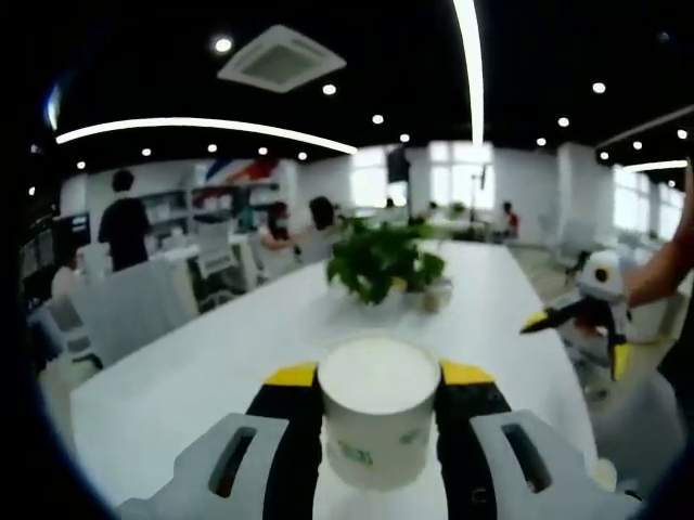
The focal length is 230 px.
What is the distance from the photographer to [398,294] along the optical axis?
0.724 metres

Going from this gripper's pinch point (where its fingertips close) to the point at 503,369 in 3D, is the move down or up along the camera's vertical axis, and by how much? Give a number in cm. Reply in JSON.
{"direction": "down", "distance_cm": 18.9}

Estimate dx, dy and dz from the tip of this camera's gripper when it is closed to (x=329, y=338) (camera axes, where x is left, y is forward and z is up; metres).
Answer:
(0.112, 0.492, -0.151)

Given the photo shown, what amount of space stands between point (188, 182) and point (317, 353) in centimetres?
511.0

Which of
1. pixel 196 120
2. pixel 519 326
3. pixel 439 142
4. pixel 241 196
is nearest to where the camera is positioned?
pixel 519 326

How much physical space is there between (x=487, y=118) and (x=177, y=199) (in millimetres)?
6535

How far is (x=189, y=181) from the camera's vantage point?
350.1cm

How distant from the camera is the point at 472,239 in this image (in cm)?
309.2

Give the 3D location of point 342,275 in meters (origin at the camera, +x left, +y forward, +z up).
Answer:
(0.087, 0.710, -0.029)

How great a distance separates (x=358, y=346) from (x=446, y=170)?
5798 millimetres

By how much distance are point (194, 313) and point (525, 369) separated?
9.288 ft

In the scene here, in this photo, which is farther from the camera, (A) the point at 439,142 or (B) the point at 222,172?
(A) the point at 439,142

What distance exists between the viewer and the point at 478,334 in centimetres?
58.4

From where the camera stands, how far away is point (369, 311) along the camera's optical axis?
76.4cm

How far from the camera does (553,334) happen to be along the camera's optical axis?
0.512 metres

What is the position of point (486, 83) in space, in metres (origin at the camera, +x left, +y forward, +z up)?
(-1.726, 2.304, 2.717)

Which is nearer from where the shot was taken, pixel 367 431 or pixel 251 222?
pixel 367 431

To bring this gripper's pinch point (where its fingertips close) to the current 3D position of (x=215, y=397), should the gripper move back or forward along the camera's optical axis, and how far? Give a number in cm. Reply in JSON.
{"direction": "forward", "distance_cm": 23.7}

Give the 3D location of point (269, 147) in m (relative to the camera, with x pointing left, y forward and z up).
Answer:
(2.731, 5.240, 3.207)

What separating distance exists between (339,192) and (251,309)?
19.704 feet

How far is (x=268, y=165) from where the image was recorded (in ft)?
17.522

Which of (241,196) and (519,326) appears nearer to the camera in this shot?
(519,326)

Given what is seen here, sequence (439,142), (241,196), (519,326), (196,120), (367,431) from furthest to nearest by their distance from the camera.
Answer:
(439,142)
(241,196)
(196,120)
(519,326)
(367,431)

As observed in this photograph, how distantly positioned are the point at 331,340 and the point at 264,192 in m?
5.783

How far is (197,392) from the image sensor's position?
359 millimetres

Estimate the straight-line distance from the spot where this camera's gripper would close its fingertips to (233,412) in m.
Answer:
0.420

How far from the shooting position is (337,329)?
25.99 inches
